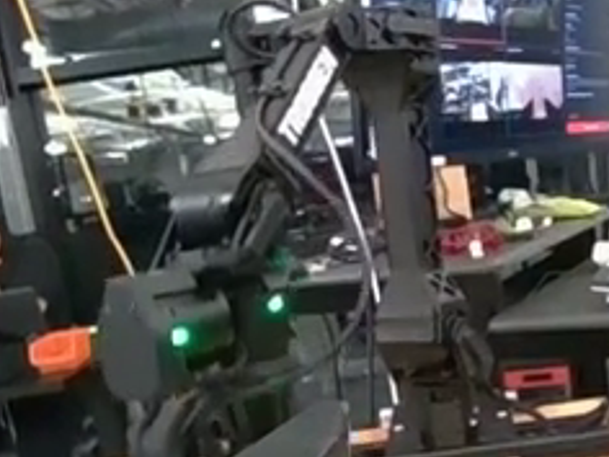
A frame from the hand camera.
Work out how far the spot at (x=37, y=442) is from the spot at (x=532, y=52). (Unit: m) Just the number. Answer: 1.72
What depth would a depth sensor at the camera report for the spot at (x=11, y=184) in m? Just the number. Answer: 3.26
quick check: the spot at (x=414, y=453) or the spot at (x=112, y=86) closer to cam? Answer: spot at (x=414, y=453)
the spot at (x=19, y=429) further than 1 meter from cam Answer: Yes.
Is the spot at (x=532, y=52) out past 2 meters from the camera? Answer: No.
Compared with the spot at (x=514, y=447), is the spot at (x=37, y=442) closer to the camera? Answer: No.
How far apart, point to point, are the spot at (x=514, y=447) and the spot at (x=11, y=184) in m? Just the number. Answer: 2.82
